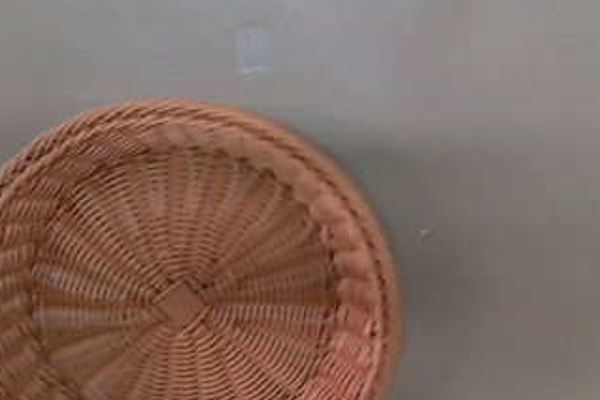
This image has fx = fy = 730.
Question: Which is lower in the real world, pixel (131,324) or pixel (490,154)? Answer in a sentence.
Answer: The one that's lower is pixel (490,154).

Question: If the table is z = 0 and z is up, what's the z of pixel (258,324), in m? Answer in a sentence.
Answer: Relative to the table, the height of pixel (258,324) is 0.02 m.

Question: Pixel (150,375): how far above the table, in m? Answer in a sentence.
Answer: Measured up from the table, pixel (150,375) is at 0.02 m.

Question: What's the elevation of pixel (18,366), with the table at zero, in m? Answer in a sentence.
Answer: Measured up from the table, pixel (18,366) is at 0.03 m.

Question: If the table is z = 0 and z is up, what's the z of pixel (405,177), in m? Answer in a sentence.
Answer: Relative to the table, the height of pixel (405,177) is 0.00 m.

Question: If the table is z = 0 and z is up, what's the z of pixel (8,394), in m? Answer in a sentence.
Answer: Measured up from the table, pixel (8,394) is at 0.05 m.

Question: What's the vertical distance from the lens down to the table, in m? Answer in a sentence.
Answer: The lens's height over the table is 0.51 m.

